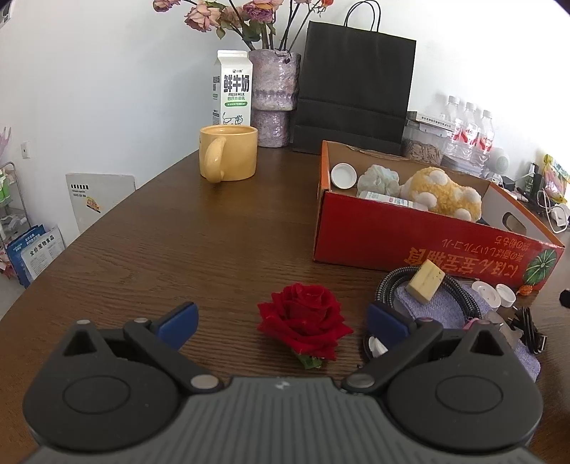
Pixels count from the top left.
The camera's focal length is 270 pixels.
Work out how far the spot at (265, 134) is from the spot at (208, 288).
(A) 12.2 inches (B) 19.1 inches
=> (B)
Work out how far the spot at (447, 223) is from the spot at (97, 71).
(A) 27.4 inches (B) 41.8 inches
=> (B)
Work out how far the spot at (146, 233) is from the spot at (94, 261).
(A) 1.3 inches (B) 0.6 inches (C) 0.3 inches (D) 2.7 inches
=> (D)
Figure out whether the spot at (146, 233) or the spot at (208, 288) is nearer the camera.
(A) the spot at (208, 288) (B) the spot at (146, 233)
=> (A)
